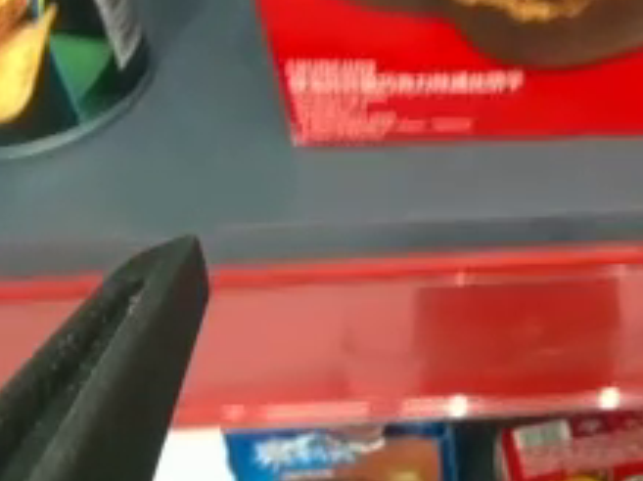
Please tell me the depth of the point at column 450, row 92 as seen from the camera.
21.6 cm
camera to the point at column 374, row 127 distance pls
22.4 cm
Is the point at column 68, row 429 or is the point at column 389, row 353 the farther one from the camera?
the point at column 389, row 353
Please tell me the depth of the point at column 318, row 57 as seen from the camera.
21.4 cm
